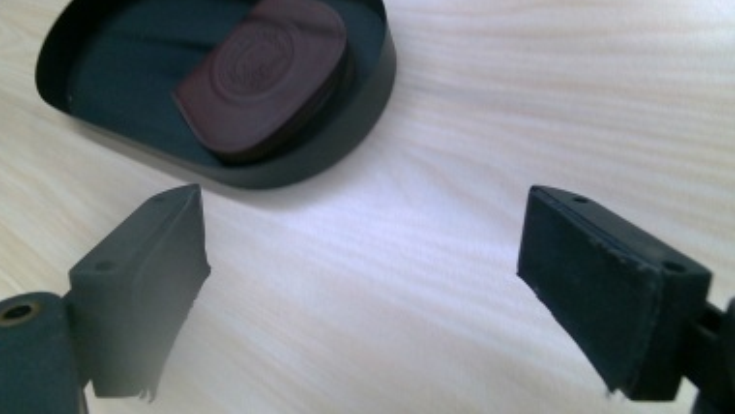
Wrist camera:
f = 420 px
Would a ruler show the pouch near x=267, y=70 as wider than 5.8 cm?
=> Yes
